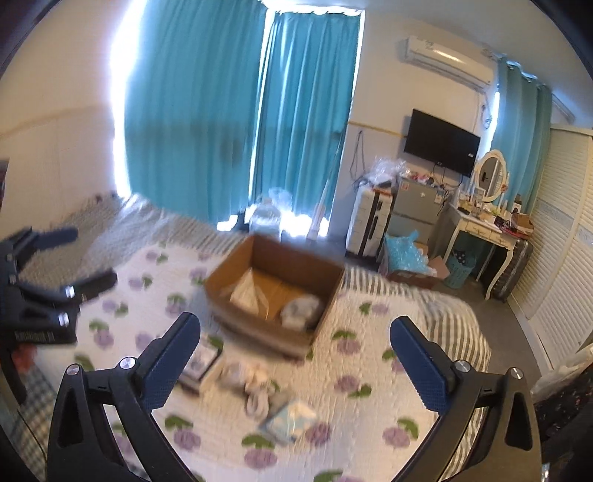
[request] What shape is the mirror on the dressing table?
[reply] The mirror is oval.
[request] pixel (x=227, y=327) further than 21 cm from cam
(yes/no)
[reply] yes
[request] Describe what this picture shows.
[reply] A gripper's dark jaws reach over a flower-patterned cloth holding an open box and a few small items, in a room with teal curtains, a wall-mounted screen and a dressing table.
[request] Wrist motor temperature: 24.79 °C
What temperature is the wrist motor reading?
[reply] 24.79 °C
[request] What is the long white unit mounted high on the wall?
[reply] It is an air conditioner.
